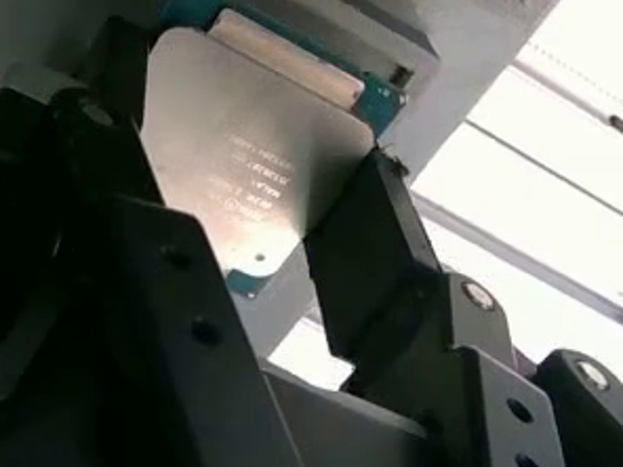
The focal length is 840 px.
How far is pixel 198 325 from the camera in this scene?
0.08 metres

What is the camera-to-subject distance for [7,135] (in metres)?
0.10

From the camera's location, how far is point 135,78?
0.12 meters

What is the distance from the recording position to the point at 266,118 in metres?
0.14

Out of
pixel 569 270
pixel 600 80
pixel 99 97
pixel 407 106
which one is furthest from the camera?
pixel 569 270

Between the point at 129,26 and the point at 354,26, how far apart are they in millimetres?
43

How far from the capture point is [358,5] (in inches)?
6.26

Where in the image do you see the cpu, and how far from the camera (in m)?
(255,141), 0.142 m

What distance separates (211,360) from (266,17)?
7.7 cm

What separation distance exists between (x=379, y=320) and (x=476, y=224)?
7.8cm

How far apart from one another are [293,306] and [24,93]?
4.11 inches

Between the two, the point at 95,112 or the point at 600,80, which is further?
the point at 600,80

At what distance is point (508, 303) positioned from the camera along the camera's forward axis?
218mm

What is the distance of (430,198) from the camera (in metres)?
0.20

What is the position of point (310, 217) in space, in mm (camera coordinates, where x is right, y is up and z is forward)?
(0, 3, 153)

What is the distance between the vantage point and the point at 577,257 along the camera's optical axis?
21.3cm

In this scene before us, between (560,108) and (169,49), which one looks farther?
(560,108)

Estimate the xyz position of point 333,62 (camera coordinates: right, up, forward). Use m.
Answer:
(0.004, 0.029, 0.142)
